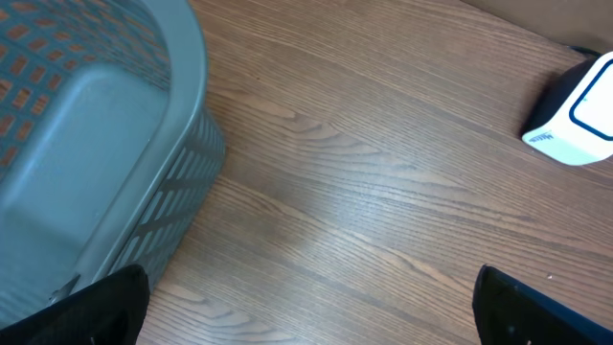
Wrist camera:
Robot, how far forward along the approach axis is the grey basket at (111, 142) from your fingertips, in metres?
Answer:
The grey basket at (111, 142) is 0.335 metres ahead.
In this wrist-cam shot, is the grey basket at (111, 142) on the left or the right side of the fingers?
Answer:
Left.
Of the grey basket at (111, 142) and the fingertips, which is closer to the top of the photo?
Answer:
The grey basket at (111, 142) is nearer the top of the photo than the fingertips.
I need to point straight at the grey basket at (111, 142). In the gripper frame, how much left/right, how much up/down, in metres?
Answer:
It's 0.277 metres to the left and 0.078 metres down in the gripper's frame.
